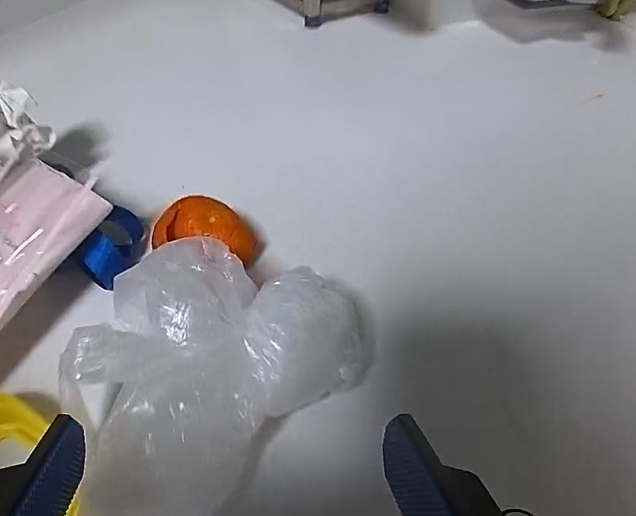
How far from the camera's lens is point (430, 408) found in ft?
0.56

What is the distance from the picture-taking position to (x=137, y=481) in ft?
0.40

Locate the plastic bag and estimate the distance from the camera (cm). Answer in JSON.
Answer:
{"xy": [208, 371], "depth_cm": 13.7}

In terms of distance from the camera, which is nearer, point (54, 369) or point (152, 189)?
point (54, 369)

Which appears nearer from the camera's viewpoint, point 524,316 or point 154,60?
point 524,316

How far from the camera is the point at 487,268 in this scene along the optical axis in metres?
0.21

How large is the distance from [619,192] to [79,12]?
48.1cm

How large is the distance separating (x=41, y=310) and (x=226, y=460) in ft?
0.38

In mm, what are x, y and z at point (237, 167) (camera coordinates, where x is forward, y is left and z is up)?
(246, 41, 47)

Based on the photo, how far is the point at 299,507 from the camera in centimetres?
14.8

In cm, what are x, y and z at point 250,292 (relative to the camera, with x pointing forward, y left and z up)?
(15.7, 2.2, -1.1)

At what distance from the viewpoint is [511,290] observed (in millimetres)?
206

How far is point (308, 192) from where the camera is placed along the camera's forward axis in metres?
0.23

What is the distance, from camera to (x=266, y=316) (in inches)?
5.95

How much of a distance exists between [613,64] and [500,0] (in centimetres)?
12.1

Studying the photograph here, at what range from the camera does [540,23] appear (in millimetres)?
396

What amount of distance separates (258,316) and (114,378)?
0.160 ft

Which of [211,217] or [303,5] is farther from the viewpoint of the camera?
[303,5]
